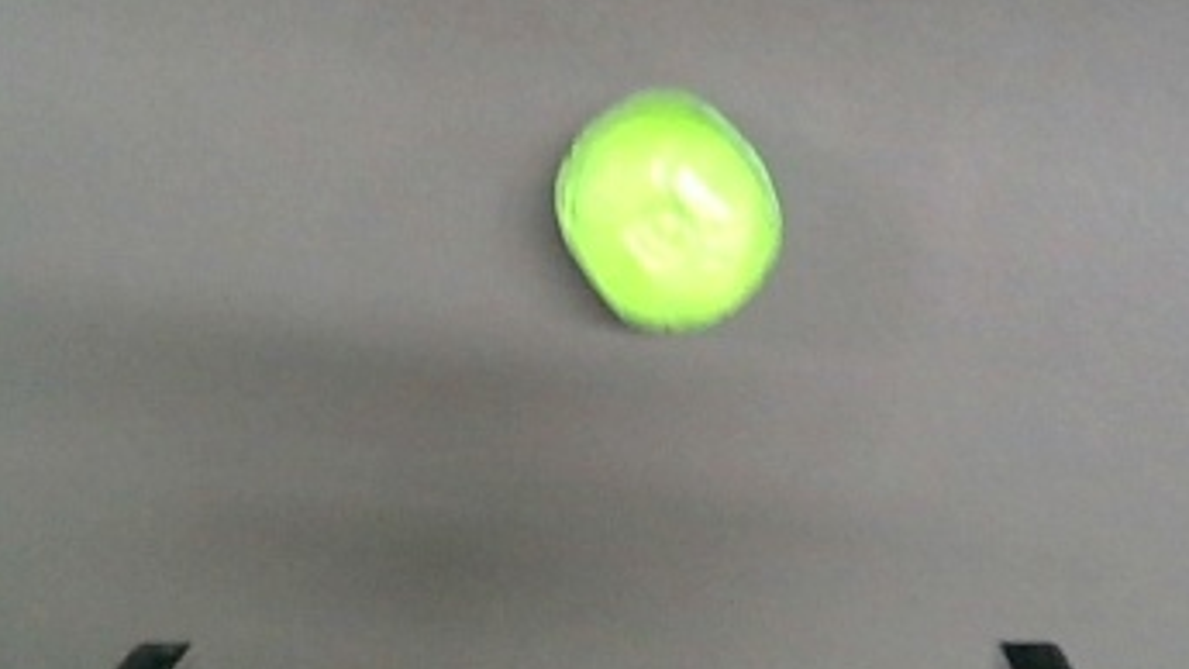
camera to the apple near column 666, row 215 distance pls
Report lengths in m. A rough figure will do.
0.39
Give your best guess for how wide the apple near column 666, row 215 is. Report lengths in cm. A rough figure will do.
7
